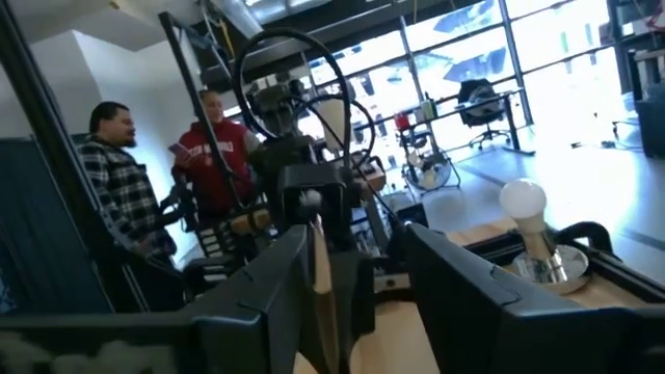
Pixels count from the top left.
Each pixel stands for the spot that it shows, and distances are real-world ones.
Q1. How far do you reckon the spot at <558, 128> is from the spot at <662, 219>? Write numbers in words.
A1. two hundred fifty-seven centimetres

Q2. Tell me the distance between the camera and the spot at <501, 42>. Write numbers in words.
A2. four hundred nineteen centimetres

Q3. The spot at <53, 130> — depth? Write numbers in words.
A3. fifty-two centimetres

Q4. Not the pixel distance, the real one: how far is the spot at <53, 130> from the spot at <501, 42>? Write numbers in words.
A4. four hundred seventy-nine centimetres

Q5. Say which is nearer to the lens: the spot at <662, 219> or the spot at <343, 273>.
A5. the spot at <343, 273>

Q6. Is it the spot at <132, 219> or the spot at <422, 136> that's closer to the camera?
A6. the spot at <132, 219>

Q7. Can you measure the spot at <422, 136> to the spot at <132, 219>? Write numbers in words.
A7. three hundred forty-one centimetres

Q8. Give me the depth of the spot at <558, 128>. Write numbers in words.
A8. four hundred fifteen centimetres

